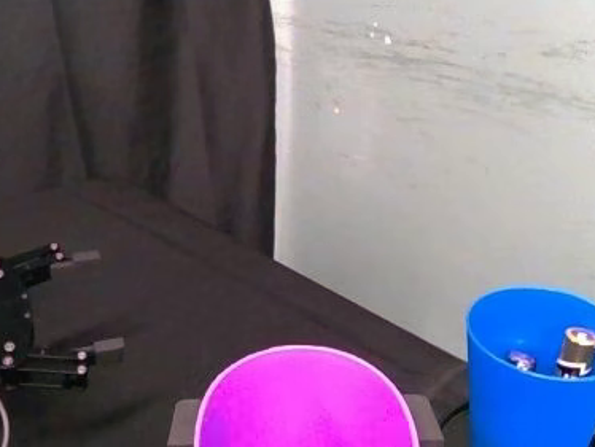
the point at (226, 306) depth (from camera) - 0.599 m
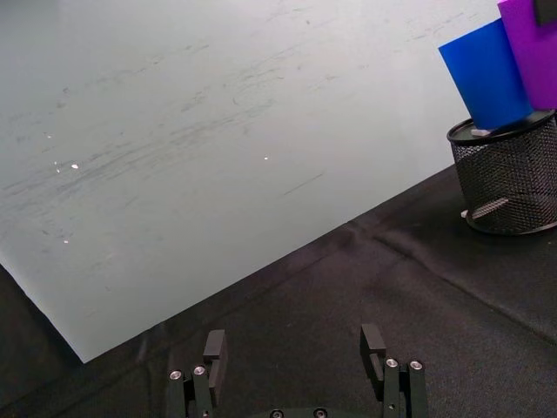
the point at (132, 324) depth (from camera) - 0.710 m
